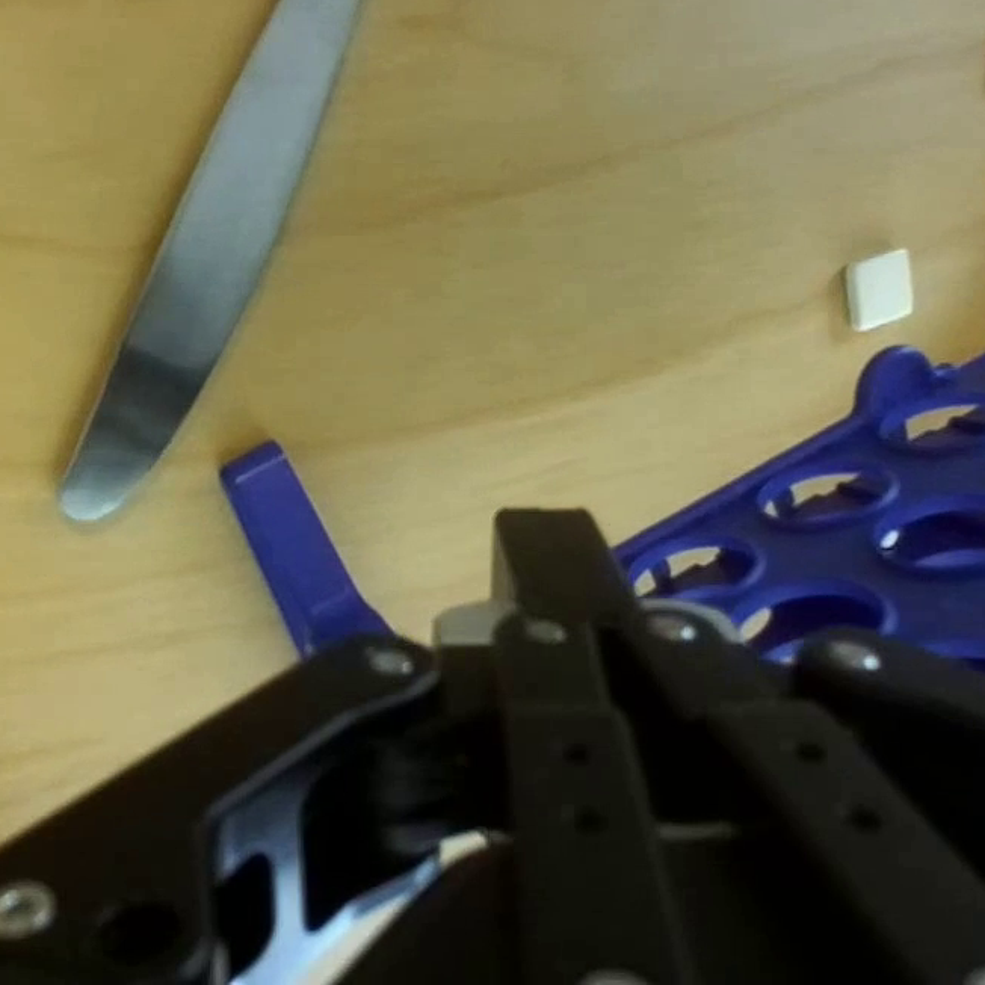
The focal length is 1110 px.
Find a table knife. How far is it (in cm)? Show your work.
Position in the image: (239, 198)
Edges: (186, 188), (280, 229)
Size in pixels = sqrt((280 - 186)^2 + (229 - 188)^2) = 103 px
Physical size: about 2.2 cm
Depth = focal length * physical size / size in pixels = 1110 * 2.2 / 103 = 23.7 cm
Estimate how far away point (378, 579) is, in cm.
27.6
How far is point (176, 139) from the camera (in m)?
0.238
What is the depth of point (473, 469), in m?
0.279
